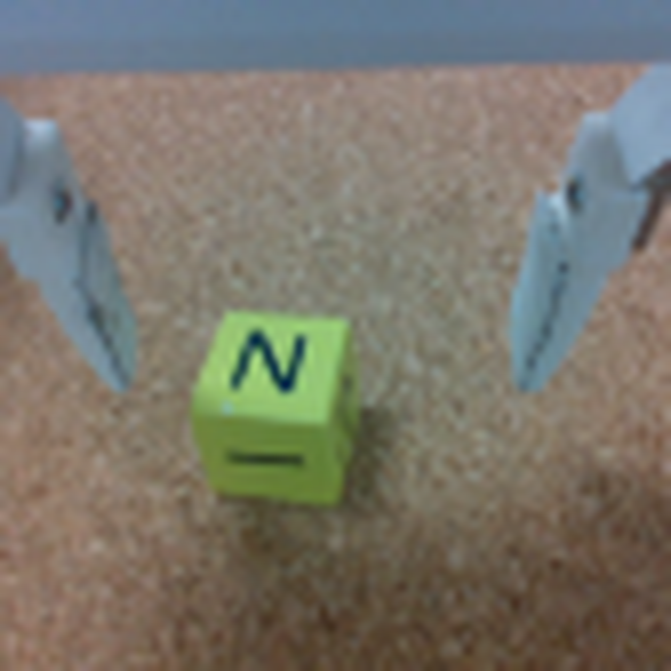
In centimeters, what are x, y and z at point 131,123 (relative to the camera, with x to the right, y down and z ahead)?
(-9.1, -9.2, 36.5)

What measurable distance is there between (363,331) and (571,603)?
10.4 centimetres

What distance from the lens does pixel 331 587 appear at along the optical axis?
0.672 feet

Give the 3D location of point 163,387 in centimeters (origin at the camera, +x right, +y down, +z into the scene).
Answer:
(-5.5, 1.5, 25.6)

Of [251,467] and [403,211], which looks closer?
[251,467]

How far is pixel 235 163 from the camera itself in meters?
0.34

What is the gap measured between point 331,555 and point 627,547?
72mm

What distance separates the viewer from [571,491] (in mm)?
219

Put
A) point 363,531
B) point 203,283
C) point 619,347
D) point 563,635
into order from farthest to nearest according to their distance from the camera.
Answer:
1. point 203,283
2. point 619,347
3. point 363,531
4. point 563,635

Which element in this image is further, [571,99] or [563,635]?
[571,99]

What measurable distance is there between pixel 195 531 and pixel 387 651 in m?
0.06

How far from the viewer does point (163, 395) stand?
25.4 centimetres

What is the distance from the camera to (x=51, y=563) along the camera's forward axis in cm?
21.6

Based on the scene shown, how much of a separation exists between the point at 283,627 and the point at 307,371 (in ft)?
0.20

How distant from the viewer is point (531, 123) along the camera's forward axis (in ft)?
1.12

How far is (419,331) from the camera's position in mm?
263

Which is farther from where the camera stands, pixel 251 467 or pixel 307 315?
pixel 307 315

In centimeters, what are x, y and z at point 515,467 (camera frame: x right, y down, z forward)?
(4.6, 3.5, 22.5)

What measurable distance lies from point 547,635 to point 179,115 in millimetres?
266

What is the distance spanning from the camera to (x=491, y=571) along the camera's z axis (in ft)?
0.67

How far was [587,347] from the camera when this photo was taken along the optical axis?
0.25 metres

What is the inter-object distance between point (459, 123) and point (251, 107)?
0.09m

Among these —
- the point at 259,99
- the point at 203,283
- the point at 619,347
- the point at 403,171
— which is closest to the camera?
the point at 619,347
